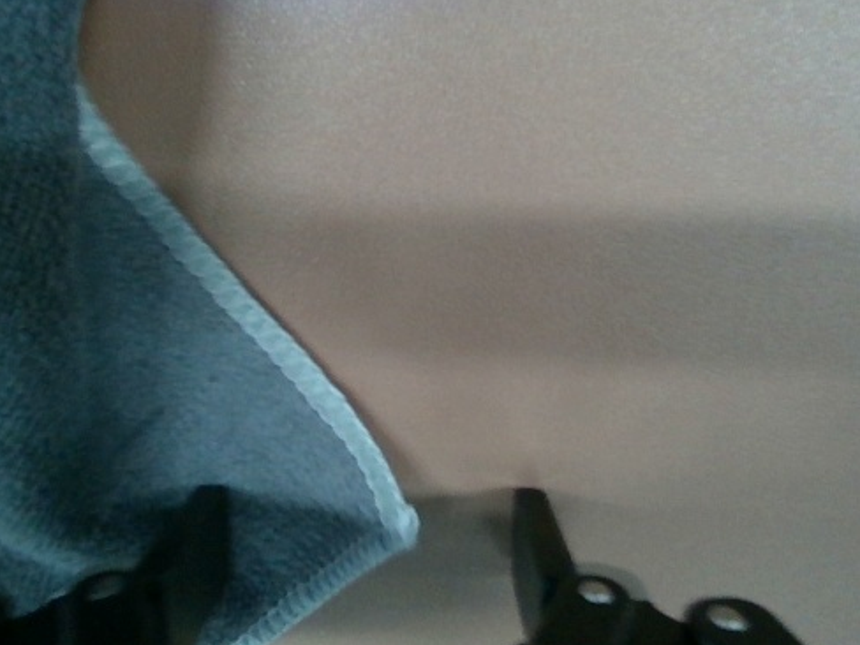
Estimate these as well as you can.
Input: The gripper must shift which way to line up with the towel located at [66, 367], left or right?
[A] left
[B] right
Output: A
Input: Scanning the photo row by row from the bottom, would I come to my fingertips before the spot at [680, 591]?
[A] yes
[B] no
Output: B
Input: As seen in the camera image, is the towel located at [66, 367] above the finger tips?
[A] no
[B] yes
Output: B
